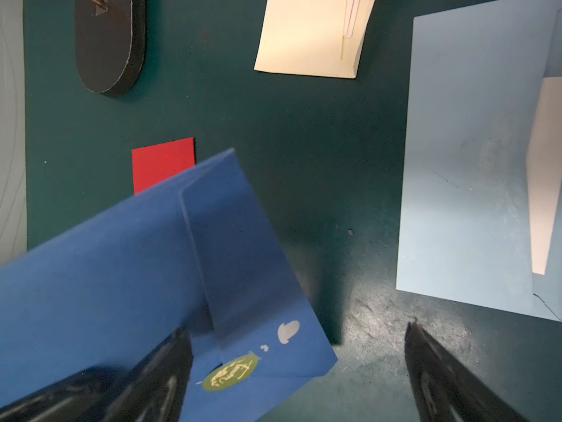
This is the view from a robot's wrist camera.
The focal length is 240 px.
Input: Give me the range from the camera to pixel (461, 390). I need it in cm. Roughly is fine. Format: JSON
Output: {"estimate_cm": 6}
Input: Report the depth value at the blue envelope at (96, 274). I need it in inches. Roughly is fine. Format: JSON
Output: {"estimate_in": 3}
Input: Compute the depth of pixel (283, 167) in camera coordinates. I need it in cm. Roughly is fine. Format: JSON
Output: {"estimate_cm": 25}
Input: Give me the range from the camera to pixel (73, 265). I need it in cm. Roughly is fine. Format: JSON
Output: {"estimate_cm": 8}
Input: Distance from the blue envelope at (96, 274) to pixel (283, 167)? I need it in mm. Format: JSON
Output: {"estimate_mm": 188}
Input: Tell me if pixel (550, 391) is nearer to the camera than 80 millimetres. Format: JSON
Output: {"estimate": false}
